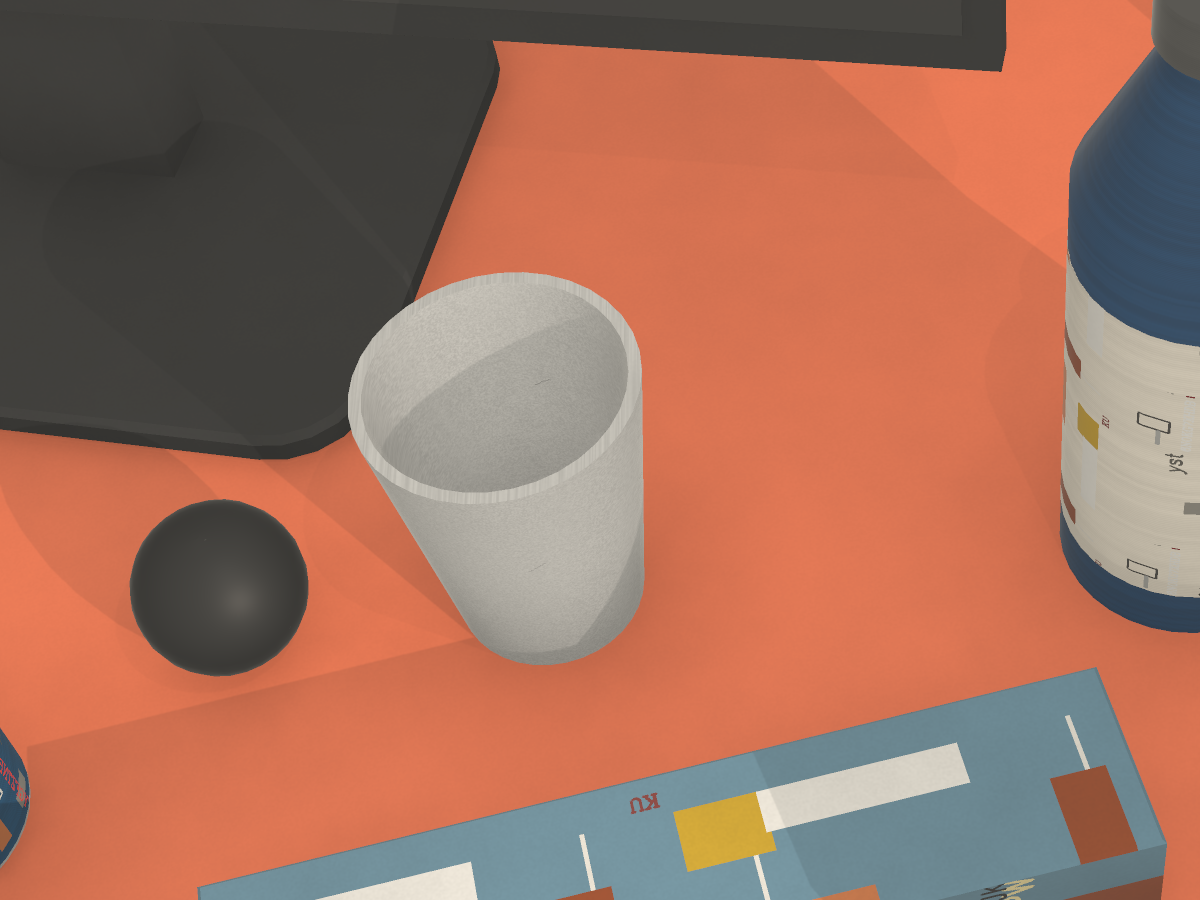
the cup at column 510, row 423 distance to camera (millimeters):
539
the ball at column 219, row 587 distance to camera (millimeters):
519
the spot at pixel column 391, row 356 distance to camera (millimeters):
506
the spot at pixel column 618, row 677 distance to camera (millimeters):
533
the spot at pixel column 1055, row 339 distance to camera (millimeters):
577
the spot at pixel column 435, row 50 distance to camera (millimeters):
666
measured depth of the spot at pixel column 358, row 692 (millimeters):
541
